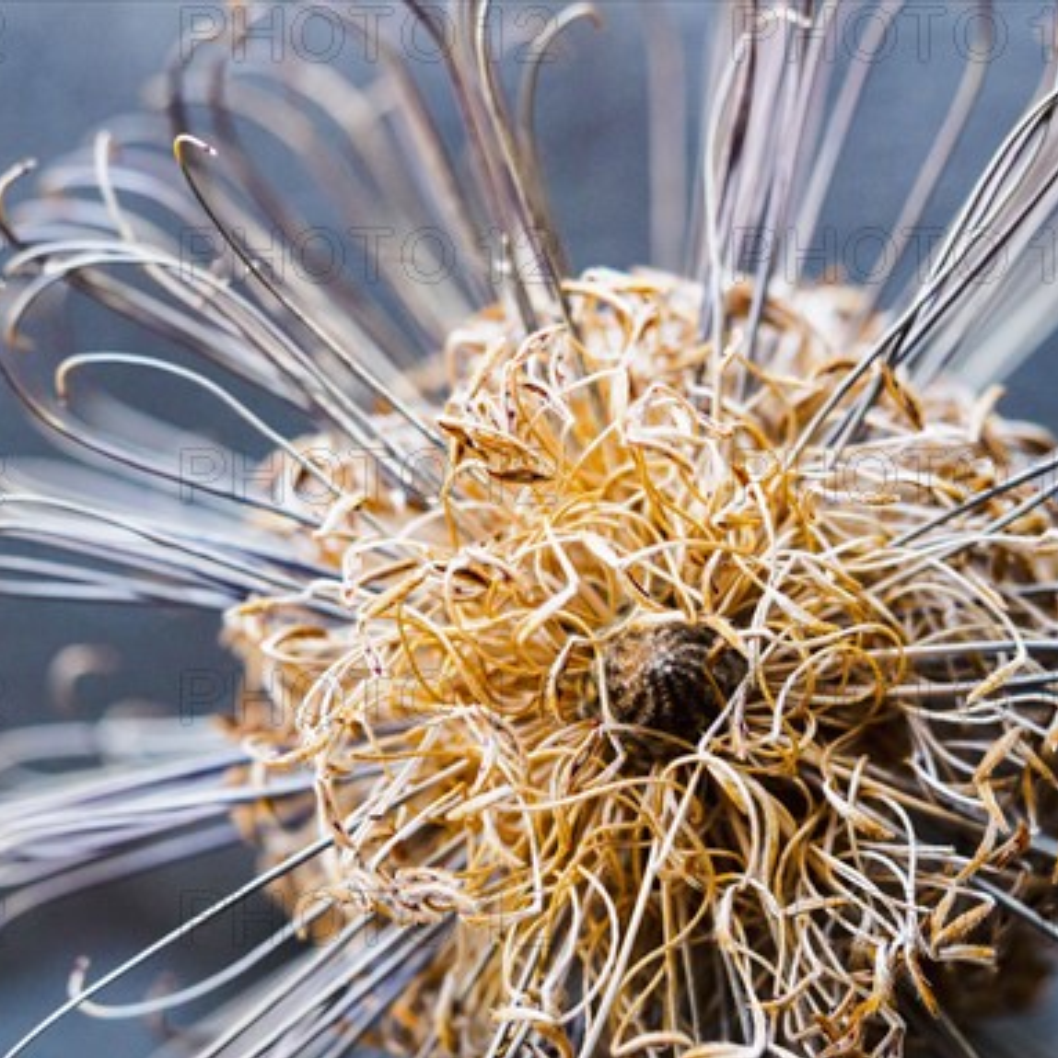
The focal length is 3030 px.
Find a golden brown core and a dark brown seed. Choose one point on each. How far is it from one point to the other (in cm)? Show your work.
Golden brown core: at (686, 714), depth ≈ 18.7 cm
Dark brown seed: at (672, 678), depth ≈ 18.5 cm
Offset in the image plane ≈ 0.2 cm
Depth offset = 18.7 − 18.5 = 0.2 cm
Distance = √(offset in the image plane² + depth offset²) = √(0.2² + 0.2²) = 0.3 cm
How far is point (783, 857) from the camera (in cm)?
18.6
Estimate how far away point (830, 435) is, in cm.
19.8
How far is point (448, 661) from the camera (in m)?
0.190
